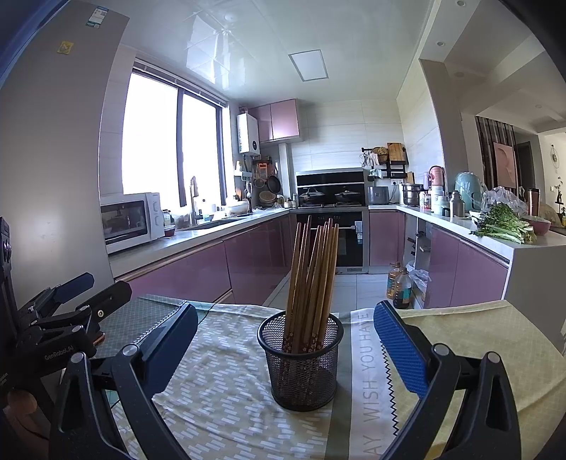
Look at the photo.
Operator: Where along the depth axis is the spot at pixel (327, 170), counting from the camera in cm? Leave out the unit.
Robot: 260.0
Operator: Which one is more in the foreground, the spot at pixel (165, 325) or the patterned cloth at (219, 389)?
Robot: spot at pixel (165, 325)
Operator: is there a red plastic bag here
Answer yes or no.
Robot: No
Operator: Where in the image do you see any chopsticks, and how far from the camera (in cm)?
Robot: (313, 283), 24.5 cm
